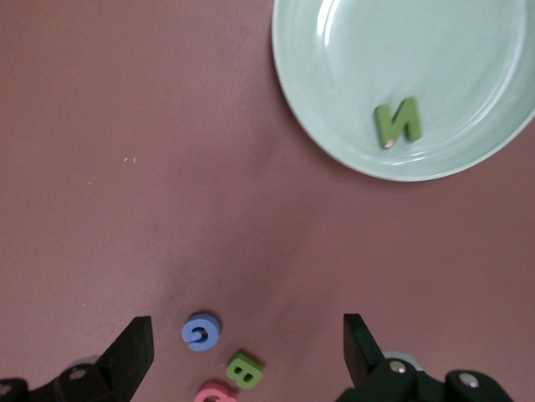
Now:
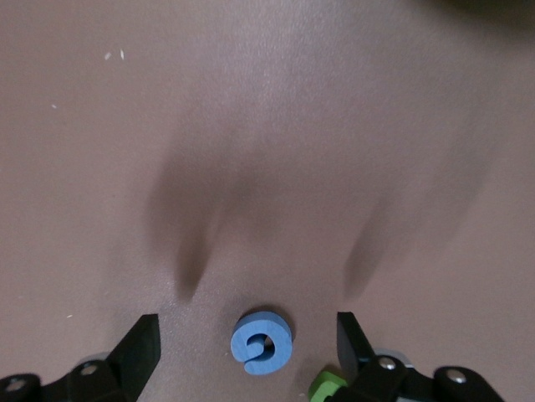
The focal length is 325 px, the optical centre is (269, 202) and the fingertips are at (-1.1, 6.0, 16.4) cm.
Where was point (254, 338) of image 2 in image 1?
[196, 329]
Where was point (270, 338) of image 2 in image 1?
[205, 330]
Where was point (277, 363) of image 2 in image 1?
[209, 345]
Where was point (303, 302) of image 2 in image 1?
[229, 310]
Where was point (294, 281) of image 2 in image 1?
[224, 298]
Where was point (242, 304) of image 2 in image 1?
[191, 308]
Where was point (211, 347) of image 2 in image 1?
[170, 332]
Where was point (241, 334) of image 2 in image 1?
[188, 326]
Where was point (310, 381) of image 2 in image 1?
[228, 357]
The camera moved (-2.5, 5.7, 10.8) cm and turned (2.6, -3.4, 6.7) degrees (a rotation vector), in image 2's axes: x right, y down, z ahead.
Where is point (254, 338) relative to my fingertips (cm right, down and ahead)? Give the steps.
Match in image 1: (196, 329)
Lens distortion: small
Without the rotation = (196, 329) rotated by (-2.6, 3.4, -6.7) degrees = (231, 352)
Disparity in x = 231 − 254 = -23 px
Pixels from centre = 231 − 269 = -38 px
Depth = (focal length × move right − pixels from centre × move ahead) ÷ disparity = (325 × (-2.5) − (-38) × 10.8) ÷ (-23) = (-812.5 − (-410.4)) ÷ (-23) = -402.1 ÷ (-23) = 17.5 cm
Right of the camera = (x − centre x) × depth ÷ focal length = (254 − 269) × 17.5 ÷ 325 = -0.8 cm
Down from the camera = (y − centre y) × depth ÷ focal length = (338 − 202) × 17.5 ÷ 325 = 7.3 cm
From the fingertips = (right, down, depth) − fingertips = (-0.8, 7.3, 17.5) − (-1.1, 6.0, 16.4) = (0.3, 1.3, 1.1) cm
Between the fingers? maybe
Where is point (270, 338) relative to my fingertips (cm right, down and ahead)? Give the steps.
Match in image 1: (205, 330)
Lens distortion: small
Without the rotation = (205, 330) rotated by (-2.6, 3.4, -6.7) degrees = (240, 352)
Disparity in x = 240 − 270 = -30 px
Pixels from centre = 240 − 269 = -29 px
Depth = (focal length × move right − pixels from centre × move ahead) ÷ disparity = (325 × (-2.5) − (-29) × 10.8) ÷ (-30) = (-812.5 − (-313.2)) ÷ (-30) = -499.3 ÷ (-30) = 16.6 cm
Right of the camera = (x − centre x) × depth ÷ focal length = (270 − 269) × 16.6 ÷ 325 = 0.1 cm
Down from the camera = (y − centre y) × depth ÷ focal length = (338 − 202) × 16.6 ÷ 325 = 6.9 cm
From the fingertips = (right, down, depth) − fingertips = (0.1, 6.9, 16.6) − (-1.1, 6.0, 16.4) = (1.2, 0.9, 0.2) cm
Between the fingers? maybe
